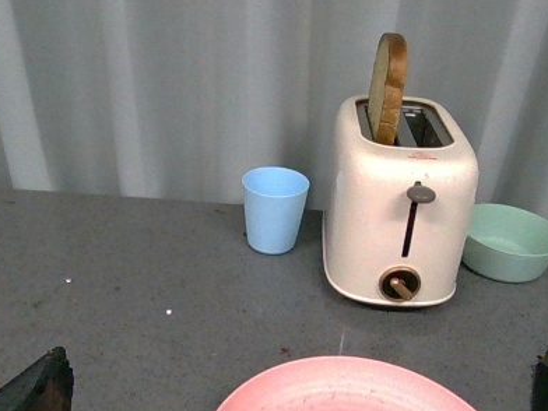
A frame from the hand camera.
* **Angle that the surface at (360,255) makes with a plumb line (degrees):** 0 degrees
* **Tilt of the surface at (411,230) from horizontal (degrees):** 87 degrees
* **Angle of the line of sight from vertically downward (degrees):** 63 degrees
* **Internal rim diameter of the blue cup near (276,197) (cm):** 7.2 centimetres
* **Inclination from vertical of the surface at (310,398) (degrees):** 57 degrees
